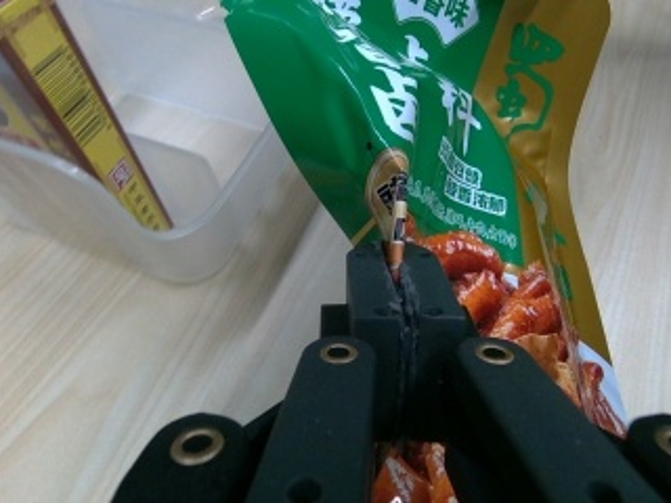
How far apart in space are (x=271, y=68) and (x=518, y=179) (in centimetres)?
9.2

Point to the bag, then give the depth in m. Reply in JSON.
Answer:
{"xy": [407, 95], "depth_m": 0.119}

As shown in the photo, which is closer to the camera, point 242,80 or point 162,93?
point 242,80

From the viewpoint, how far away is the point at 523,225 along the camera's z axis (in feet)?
0.464

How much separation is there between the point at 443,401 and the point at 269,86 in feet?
0.270

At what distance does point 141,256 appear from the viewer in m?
0.189

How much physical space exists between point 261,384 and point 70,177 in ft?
0.351

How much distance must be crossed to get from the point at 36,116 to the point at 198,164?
0.179 ft

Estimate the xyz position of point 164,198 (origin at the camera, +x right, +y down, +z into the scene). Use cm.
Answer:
(-7.7, -2.4, 20.8)

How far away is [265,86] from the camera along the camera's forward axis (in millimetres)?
112

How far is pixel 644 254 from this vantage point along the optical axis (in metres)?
0.223

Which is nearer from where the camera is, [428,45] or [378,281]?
[378,281]

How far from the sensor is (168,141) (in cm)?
27.1

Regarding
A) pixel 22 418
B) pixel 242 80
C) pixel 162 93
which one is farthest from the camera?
pixel 162 93

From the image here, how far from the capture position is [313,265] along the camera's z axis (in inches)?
8.80

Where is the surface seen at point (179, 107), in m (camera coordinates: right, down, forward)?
(-0.097, -0.089, 0.286)

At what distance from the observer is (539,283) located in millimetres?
129

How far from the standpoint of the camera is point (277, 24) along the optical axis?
0.103 m
